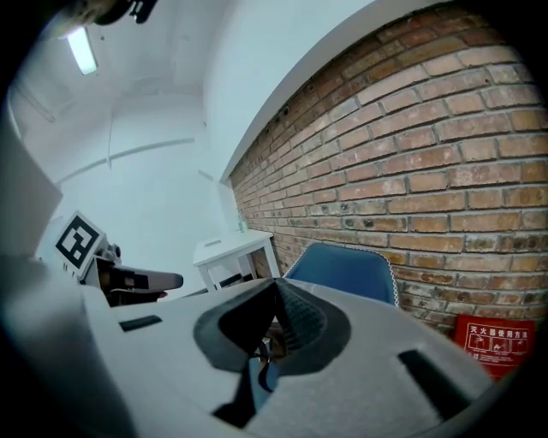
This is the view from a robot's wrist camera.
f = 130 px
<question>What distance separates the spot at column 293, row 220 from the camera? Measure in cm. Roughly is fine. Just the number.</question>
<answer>74</answer>
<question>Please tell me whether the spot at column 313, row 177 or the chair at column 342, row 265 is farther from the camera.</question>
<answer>spot at column 313, row 177</answer>
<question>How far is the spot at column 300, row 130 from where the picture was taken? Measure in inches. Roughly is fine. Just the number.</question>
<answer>20</answer>
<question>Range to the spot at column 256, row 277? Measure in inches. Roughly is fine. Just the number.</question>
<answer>66</answer>
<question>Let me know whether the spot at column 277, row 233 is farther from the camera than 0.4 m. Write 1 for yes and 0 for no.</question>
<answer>1</answer>
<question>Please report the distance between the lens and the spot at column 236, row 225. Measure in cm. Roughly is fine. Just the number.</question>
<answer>164</answer>
